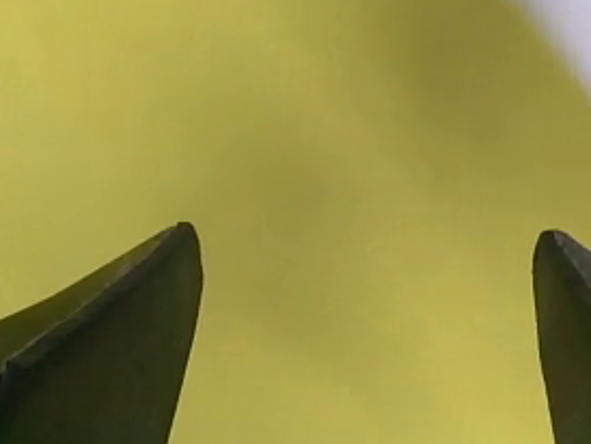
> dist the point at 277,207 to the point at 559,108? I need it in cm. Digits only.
9.1
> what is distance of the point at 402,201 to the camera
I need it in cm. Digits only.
25.5
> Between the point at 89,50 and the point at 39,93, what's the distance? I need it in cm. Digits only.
2.2
